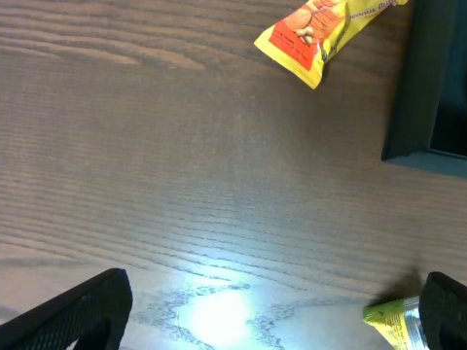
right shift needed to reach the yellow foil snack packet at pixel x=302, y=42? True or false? True
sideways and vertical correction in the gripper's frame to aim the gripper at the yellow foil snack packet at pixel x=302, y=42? It's 23 mm to the right and 57 mm up.
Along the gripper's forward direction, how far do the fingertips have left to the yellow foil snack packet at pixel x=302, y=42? 198 mm along the approach axis.
